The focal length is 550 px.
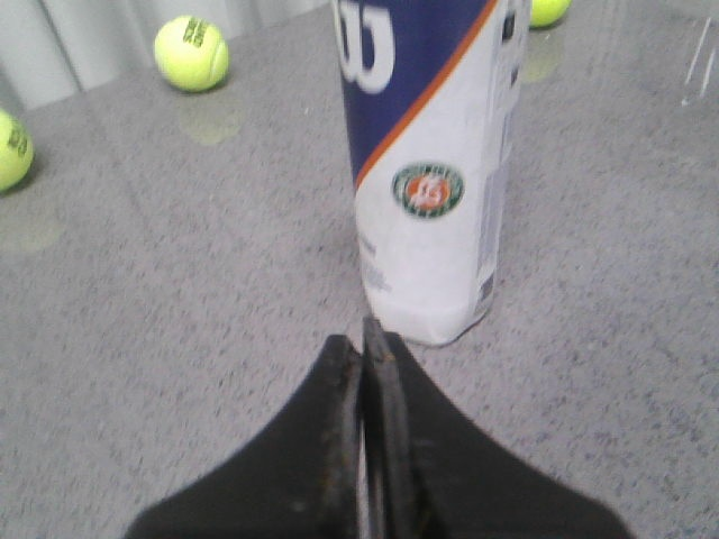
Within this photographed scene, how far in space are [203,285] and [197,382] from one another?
2.83 inches

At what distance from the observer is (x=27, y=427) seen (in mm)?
290

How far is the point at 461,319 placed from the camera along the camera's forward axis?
0.29m

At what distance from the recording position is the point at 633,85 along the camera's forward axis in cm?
48.3

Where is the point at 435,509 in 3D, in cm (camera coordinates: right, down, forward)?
(0.8, 2.9, 6.0)

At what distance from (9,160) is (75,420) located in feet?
0.77

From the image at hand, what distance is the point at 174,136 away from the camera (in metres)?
0.49

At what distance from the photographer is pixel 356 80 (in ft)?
0.67

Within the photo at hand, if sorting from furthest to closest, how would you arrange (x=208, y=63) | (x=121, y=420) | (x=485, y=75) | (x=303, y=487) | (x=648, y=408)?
1. (x=208, y=63)
2. (x=121, y=420)
3. (x=648, y=408)
4. (x=485, y=75)
5. (x=303, y=487)

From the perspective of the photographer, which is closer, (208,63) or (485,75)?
(485,75)

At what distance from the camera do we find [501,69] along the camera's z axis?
194 millimetres

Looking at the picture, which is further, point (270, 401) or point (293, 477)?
point (270, 401)

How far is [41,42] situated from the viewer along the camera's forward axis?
20.73 inches

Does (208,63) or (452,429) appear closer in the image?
(452,429)

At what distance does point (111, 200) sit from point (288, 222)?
0.479 feet

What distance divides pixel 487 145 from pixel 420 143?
0.03 meters

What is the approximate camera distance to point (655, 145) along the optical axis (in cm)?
41.9

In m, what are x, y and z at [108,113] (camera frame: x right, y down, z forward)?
(-0.239, -0.124, 0.526)

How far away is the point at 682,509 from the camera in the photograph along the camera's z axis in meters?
0.23

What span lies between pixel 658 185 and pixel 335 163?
0.767 ft

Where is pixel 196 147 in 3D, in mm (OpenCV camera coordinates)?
(-140, -83, 471)

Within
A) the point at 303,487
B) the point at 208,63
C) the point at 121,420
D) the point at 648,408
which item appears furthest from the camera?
the point at 208,63

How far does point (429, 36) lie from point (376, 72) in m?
0.02
